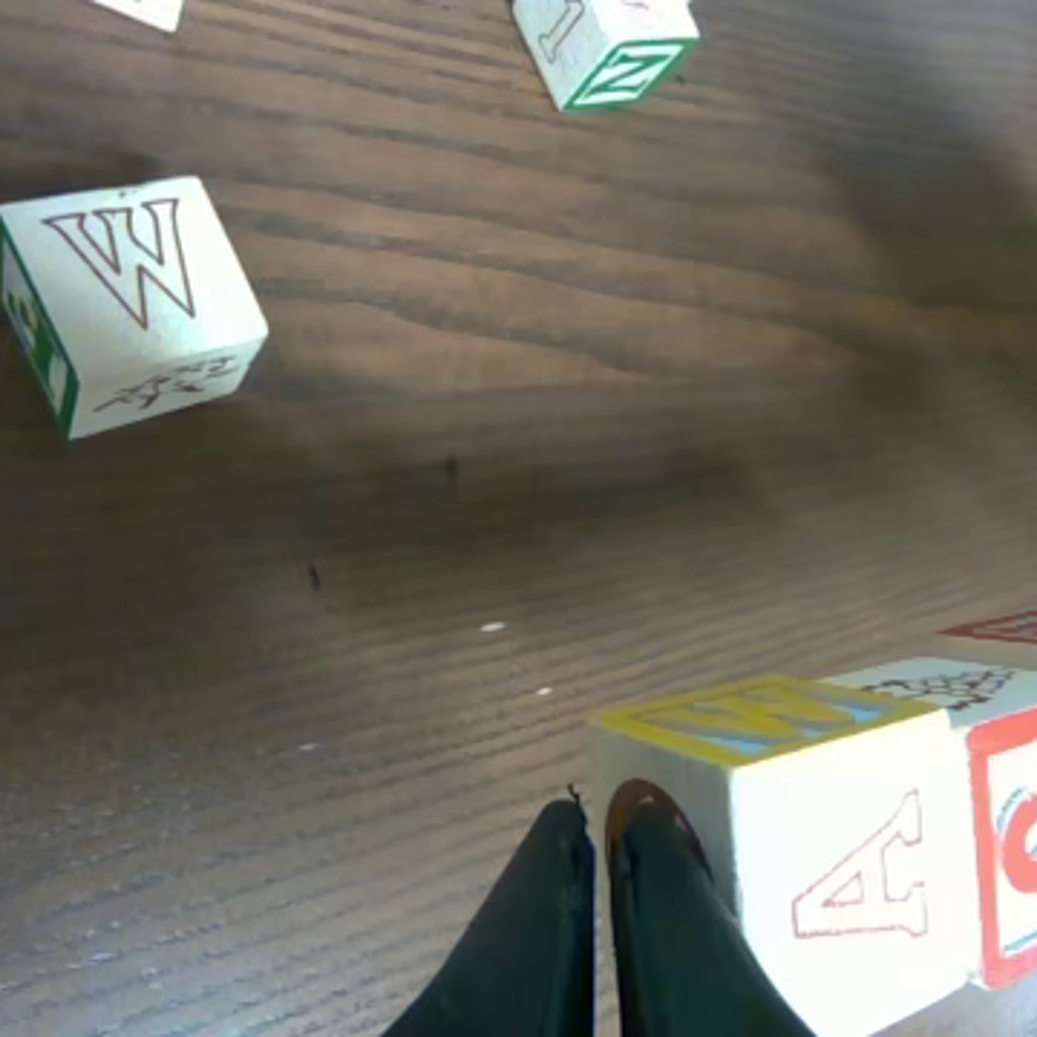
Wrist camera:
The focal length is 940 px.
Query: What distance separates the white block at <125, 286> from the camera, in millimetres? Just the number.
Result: 143
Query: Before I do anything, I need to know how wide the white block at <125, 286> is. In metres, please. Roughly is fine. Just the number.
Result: 0.04
